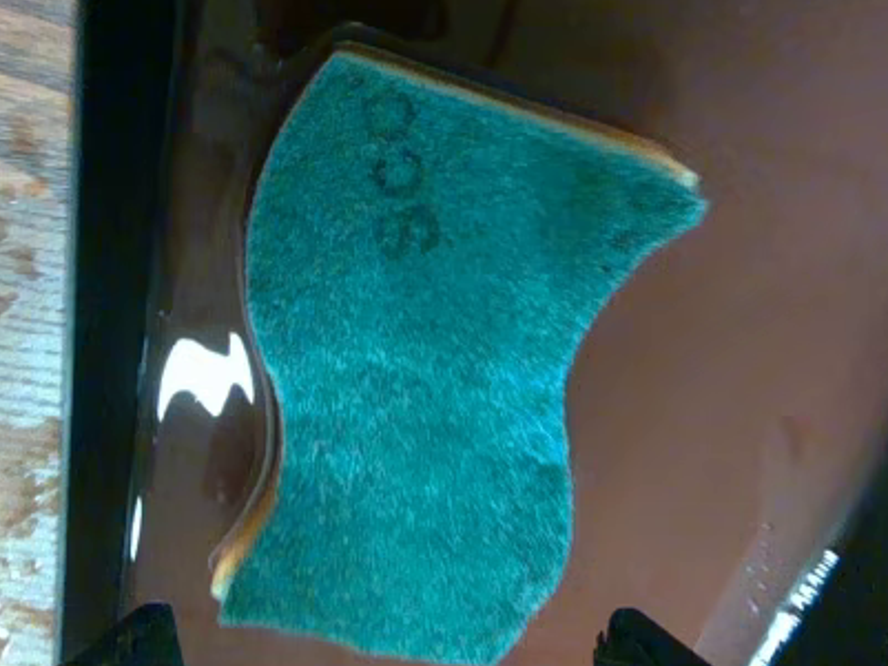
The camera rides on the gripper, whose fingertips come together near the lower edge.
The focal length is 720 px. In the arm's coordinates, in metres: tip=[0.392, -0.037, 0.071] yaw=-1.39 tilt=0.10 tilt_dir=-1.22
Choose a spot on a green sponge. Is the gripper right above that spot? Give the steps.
Green sponge: at (457, 220)
Spot straight below the gripper: (362, 455)
Offset right in the image ≈ 0.016 m
Offset up in the image ≈ 0.047 m
Image right, in the arm's axes = (cos(yaw), sin(yaw)) = (cos(-1.39), sin(-1.39)) = (0.180, -0.984)
Image up, in the arm's axes = (-sin(yaw), cos(yaw)) = (0.984, 0.180)
Move = offset right × image right + offset up × image up = 0.016 × (0.180, -0.984) + 0.047 × (0.984, 0.180) = (0.049, -0.007) m
Goal = tip + move = (0.392, -0.037) + (0.049, -0.007) = (0.441, -0.044) m
Distance to move = √(0.049² + (-0.007)²) = 0.049 m
Lined up (within 0.02 m)? 0.049 ≥ 0.02, so no
